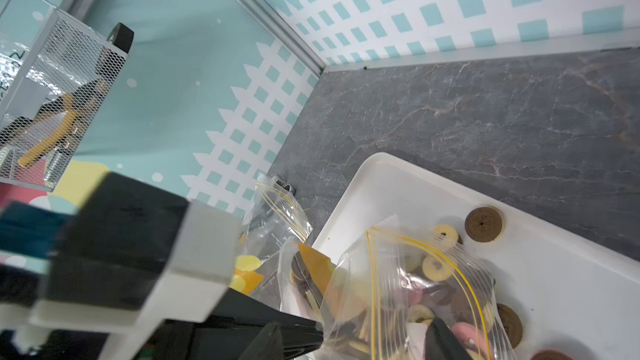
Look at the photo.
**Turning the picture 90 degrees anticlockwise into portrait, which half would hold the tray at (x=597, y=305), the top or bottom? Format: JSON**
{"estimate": "top"}

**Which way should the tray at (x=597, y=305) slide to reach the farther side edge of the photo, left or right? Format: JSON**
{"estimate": "left"}

